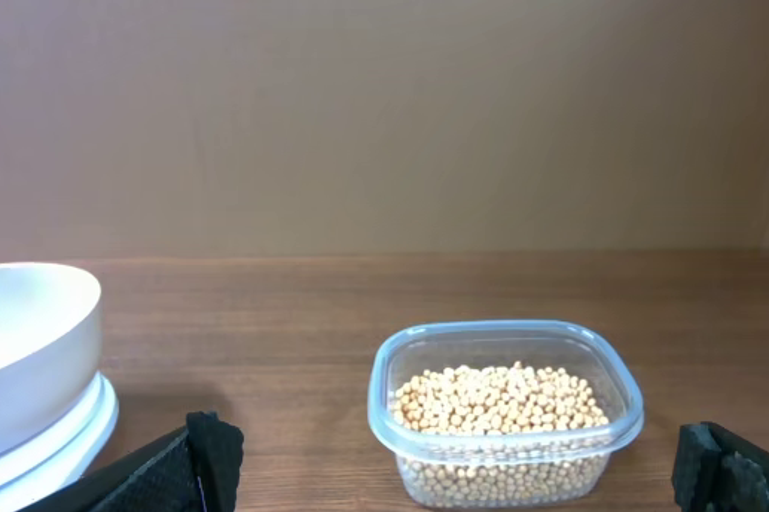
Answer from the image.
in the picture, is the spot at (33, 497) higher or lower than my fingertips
The spot at (33, 497) is lower in the picture.
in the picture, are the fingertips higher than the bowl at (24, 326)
No.
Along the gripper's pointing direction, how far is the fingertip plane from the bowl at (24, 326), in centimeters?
22.8 centimeters forward.
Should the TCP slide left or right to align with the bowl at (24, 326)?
For the bowl at (24, 326), it's left.
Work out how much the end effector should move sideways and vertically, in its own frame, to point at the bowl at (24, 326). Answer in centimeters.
The gripper should go 32.2 centimeters left and 11.5 centimeters down.
